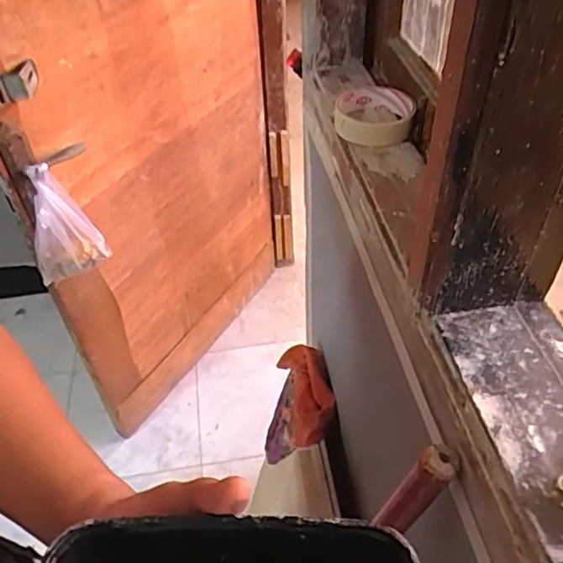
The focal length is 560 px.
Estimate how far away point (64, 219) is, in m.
1.02
